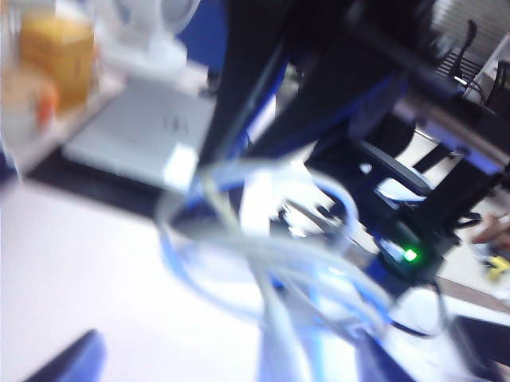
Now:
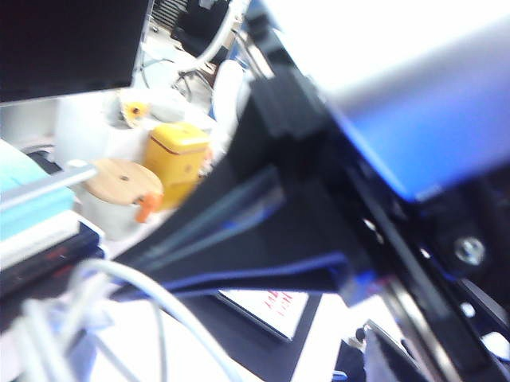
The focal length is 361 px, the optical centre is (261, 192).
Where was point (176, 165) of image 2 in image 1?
[63, 69]
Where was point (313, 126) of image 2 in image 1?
out of view
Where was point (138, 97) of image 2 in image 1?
out of view
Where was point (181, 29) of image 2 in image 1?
out of view
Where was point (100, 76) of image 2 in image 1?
out of view
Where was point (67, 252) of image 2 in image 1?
out of view
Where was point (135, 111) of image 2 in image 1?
out of view
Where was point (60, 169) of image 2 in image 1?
out of view
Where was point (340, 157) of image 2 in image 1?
out of view
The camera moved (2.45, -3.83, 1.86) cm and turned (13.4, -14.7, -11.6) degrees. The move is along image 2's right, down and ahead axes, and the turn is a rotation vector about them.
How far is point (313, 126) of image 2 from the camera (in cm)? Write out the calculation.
Match in image 1: out of view, so can't triangulate
Depth ≈ 10.8 cm
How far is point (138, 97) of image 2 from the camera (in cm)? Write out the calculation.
Match in image 1: out of view, so can't triangulate
Depth ≈ 52.3 cm
